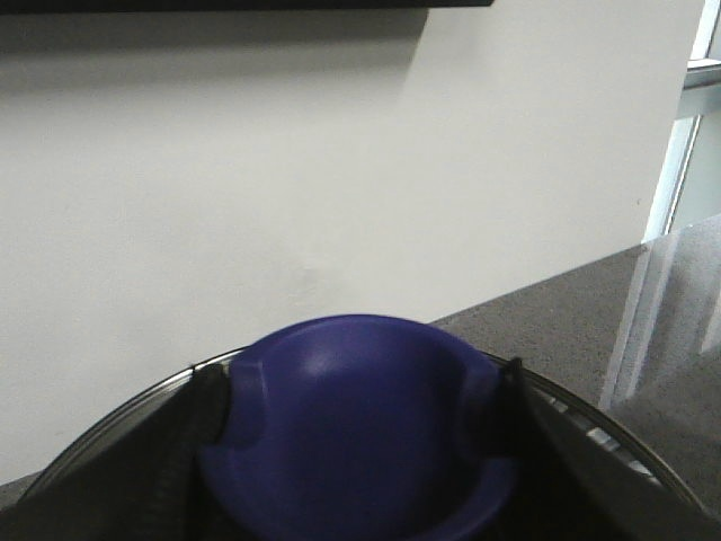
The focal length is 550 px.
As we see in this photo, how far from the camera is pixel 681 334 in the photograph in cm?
56.5

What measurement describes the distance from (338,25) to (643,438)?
388 millimetres

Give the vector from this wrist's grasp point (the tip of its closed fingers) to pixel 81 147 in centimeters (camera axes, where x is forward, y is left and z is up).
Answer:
(21.0, 16.3, 9.2)

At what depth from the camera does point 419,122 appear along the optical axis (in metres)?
0.46

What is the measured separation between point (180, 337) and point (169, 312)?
0.02m

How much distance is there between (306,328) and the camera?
12.7cm

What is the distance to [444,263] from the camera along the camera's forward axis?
0.55m

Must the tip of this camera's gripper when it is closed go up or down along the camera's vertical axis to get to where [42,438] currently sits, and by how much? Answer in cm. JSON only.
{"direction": "down", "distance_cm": 9.7}

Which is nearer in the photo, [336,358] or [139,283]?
[336,358]

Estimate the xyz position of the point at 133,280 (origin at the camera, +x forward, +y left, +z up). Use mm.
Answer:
(375, 153, -21)

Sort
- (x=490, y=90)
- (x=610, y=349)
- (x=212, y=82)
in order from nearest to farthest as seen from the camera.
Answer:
(x=212, y=82), (x=490, y=90), (x=610, y=349)

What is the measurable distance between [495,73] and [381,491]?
0.44m

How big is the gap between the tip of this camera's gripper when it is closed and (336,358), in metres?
0.01

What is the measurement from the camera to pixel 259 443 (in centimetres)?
10.7

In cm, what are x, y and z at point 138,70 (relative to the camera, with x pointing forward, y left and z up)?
(32.8, 13.1, 10.4)

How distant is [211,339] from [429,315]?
0.759ft

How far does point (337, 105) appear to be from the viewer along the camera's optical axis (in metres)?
0.41

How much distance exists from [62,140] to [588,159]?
0.51 m

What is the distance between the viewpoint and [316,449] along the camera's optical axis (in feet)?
0.36

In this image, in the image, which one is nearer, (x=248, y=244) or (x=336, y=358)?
(x=336, y=358)

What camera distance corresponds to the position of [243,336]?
44.4 centimetres

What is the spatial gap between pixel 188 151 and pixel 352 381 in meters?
0.28

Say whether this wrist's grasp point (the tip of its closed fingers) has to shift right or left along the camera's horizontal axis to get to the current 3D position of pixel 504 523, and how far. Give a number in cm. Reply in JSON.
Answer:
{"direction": "right", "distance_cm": 2.6}

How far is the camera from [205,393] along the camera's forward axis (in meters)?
0.10

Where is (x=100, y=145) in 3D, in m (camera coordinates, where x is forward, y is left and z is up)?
(0.332, 0.154, 0.061)

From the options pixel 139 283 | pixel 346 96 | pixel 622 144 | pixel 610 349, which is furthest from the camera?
pixel 622 144
